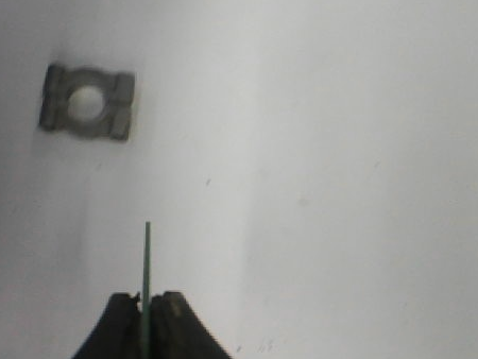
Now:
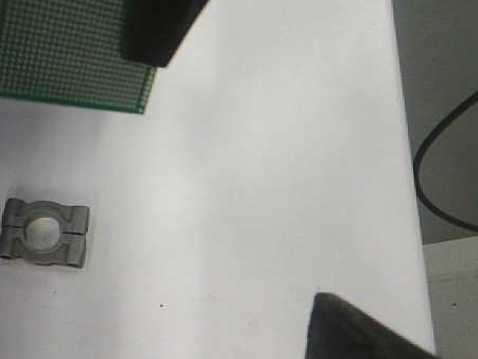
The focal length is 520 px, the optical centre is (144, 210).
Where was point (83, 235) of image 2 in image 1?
[128, 106]
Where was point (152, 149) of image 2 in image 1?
[205, 11]
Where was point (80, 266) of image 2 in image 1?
[124, 139]
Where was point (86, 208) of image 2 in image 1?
[132, 76]
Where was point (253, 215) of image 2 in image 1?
[315, 87]
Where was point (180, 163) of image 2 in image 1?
[236, 27]
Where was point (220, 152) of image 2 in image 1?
[282, 15]
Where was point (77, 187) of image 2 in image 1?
[122, 54]
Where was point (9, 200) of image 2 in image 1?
[50, 67]
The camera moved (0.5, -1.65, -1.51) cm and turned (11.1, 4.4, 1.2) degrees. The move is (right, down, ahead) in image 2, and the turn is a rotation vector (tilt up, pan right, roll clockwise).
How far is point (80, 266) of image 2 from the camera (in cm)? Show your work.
Match in image 1: (124, 139)
Lens distortion: small
With the camera's turn undone = (124, 139) rotated by (-11.1, -4.4, -1.2) degrees = (84, 241)
Disparity in y = 241 - 266 = -25 px
Pixels from centre = 241 - 210 = 31 px
Depth = (focal length * move down - pixels from centre * move ahead) / disparity = (520 * (-1.65) - 31 * (-1.51)) / (-25) = (-858 - (-46.81)) / (-25) = -811.19 / (-25) = 32.4 cm
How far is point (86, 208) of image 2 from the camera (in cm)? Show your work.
Match in image 1: (132, 76)
Lens distortion: small
With the camera's turn undone = (132, 76) rotated by (-11.1, -4.4, -1.2) degrees = (91, 180)
Disparity in y = 180 - 208 = -28 px
Pixels from centre = 180 - 210 = -30 px
Depth = (focal length * move down - pixels from centre * move ahead) / disparity = (520 * (-1.65) - (-30) * (-1.51)) / (-28) = (-858 - 45.3) / (-28) = -903.3 / (-28) = 32.3 cm
